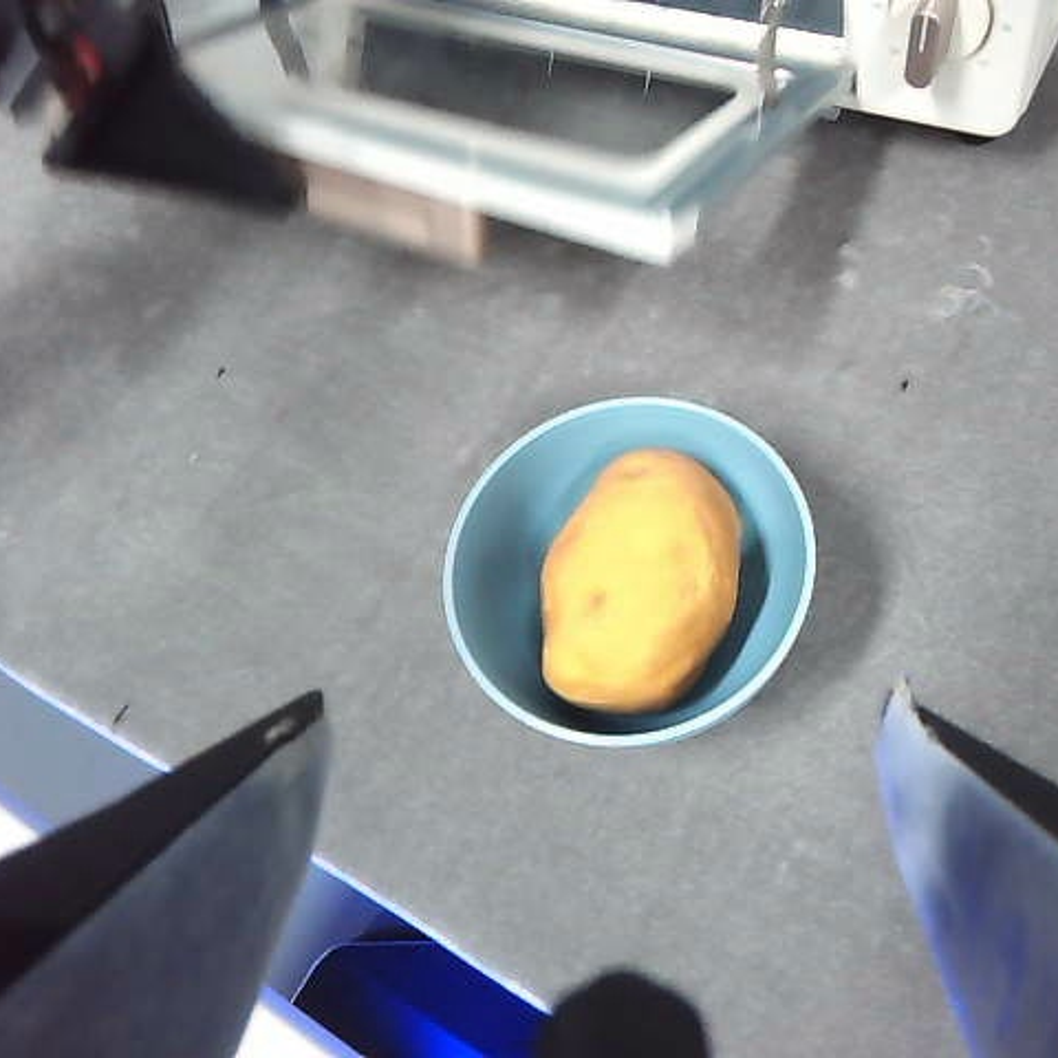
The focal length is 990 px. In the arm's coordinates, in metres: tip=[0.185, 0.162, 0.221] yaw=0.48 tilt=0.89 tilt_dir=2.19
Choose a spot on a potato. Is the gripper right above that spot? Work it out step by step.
Potato: at (640, 578)
Spot straight below the gripper: (711, 928)
Error right in the image ≈ -0.014 m
Error up in the image ≈ 0.095 m
Image right, in the arm's axes = (cos(yaw), sin(yaw)) = (cos(0.48), sin(0.48)) = (0.887, 0.462)
Image up, in the arm's axes = (-sin(yaw), cos(yaw)) = (-0.462, 0.887)
Move = error right · image right + error up · image up = -0.014 · (0.887, 0.462) + 0.095 · (-0.462, 0.887) = (-0.056, 0.078) m
Target = tip + move = (0.185, 0.162) + (-0.056, 0.078) = (0.129, 0.240) m
Length of the move = √((-0.056)² + 0.078²) = 0.096 m
Lined up (within 0.02 m)? 0.096 ≥ 0.02, so no
